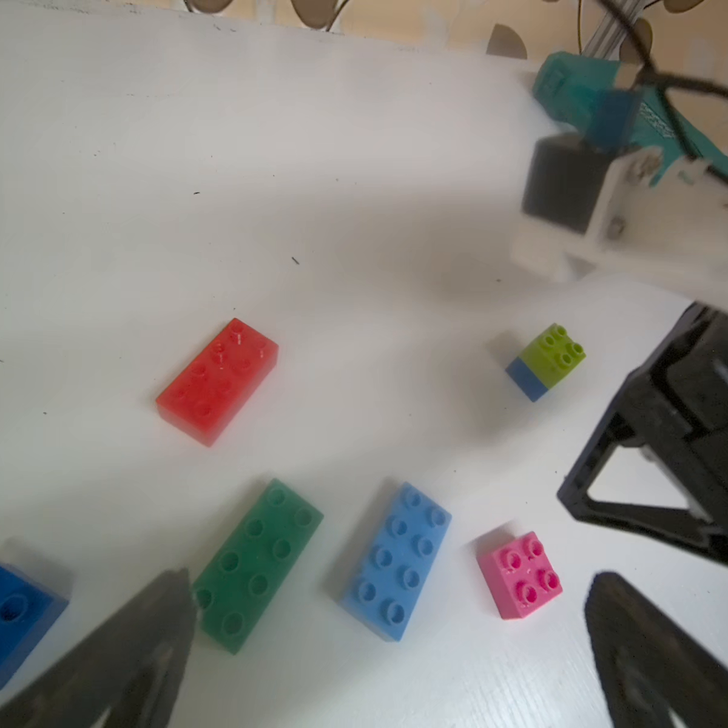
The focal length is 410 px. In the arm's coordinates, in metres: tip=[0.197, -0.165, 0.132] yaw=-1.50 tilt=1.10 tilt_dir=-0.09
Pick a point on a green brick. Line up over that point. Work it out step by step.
Green brick: at (236, 585)
Going straight down, the gripper lands at: (309, 630)
Offset right in the picture ≈ -0.036 m
Offset up in the picture ≈ 0.015 m
Picture right, in the arm's axes = (cos(yaw), sin(yaw)) = (cos(-1.50), sin(-1.50)) = (0.071, -0.997)
Picture up, in the arm's axes = (-sin(yaw), cos(yaw)) = (0.997, 0.071)
Move = offset right × picture right + offset up × picture up = -0.036 × (0.071, -0.997) + 0.015 × (0.997, 0.071) = (0.012, 0.037) m
Goal = tip + move = (0.197, -0.165) + (0.012, 0.037) = (0.209, -0.128) m
Length of the move = √(0.012² + 0.037²) = 0.039 m
Lined up before moving (within 0.02 m)? 0.039 ≥ 0.02, so no
